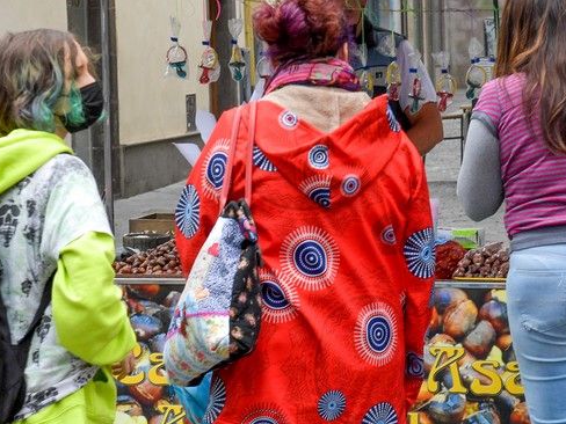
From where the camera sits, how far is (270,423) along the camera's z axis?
23.8ft

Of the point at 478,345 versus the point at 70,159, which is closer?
the point at 70,159

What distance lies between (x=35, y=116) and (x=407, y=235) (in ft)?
3.25

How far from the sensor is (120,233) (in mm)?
26680

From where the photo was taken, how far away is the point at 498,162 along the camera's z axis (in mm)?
8344

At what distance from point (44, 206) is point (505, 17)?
182 centimetres

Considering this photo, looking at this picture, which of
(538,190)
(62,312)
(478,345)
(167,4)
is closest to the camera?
(62,312)

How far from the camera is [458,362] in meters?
10.4

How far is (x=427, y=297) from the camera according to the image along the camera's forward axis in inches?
300

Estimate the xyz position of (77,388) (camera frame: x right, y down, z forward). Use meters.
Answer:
(-0.46, 0.39, 7.12)

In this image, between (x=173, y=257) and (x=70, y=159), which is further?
(x=173, y=257)

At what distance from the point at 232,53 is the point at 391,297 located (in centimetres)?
653

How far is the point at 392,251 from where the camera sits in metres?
7.50

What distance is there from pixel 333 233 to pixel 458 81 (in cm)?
7140

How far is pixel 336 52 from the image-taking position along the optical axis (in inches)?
298

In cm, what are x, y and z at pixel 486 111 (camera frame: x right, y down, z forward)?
(52, -26, 826)

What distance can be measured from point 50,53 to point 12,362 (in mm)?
684

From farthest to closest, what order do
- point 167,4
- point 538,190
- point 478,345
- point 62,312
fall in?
point 167,4
point 478,345
point 538,190
point 62,312

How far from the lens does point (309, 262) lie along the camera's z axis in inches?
288

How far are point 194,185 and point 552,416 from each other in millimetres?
1505

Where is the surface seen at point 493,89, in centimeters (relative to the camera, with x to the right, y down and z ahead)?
(54, -32, 829)

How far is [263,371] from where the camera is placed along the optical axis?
7.27 metres

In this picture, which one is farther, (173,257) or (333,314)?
(173,257)
